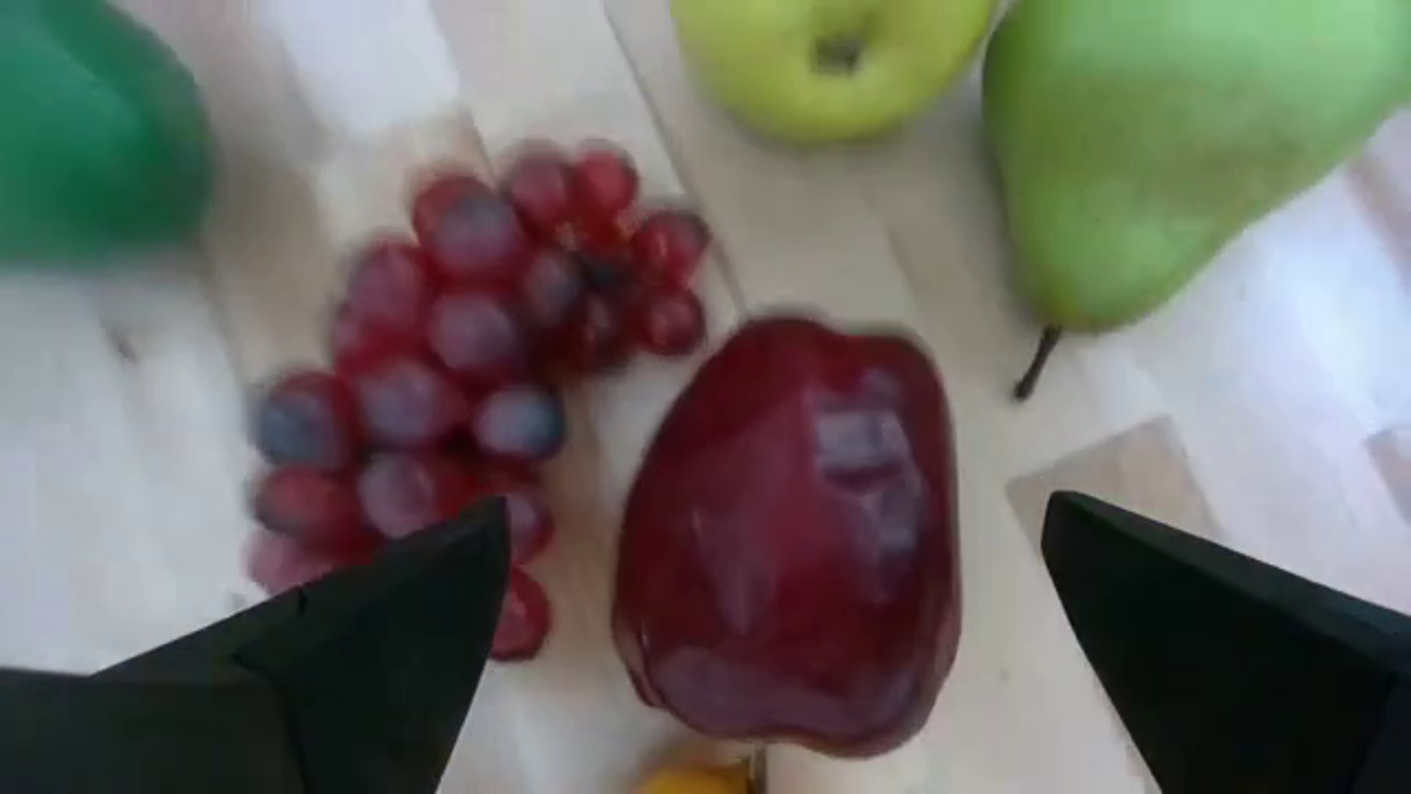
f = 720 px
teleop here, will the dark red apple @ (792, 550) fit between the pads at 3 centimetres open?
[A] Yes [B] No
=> B
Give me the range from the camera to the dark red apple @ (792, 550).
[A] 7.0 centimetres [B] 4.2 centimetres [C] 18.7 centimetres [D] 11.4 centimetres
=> D
